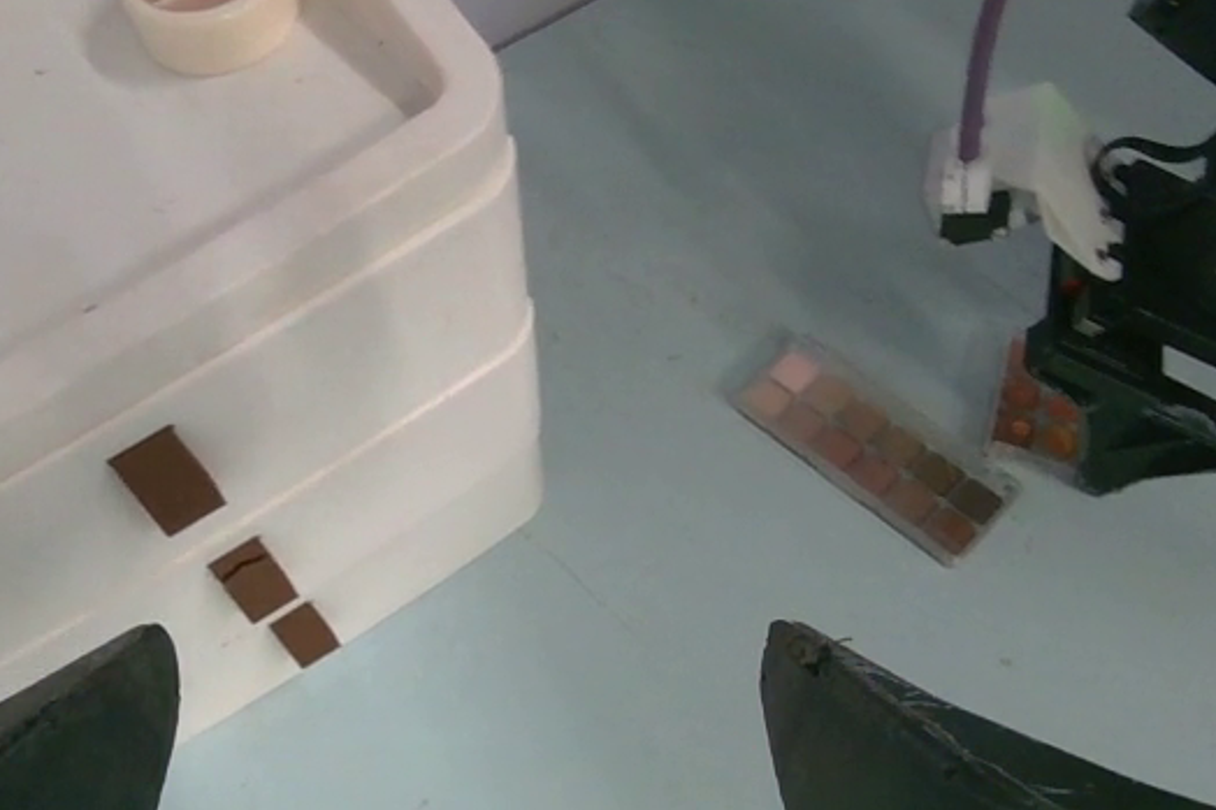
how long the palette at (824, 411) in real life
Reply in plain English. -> Somewhere around 13.4 centimetres.
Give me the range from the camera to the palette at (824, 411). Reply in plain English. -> Roughly 49.0 centimetres.
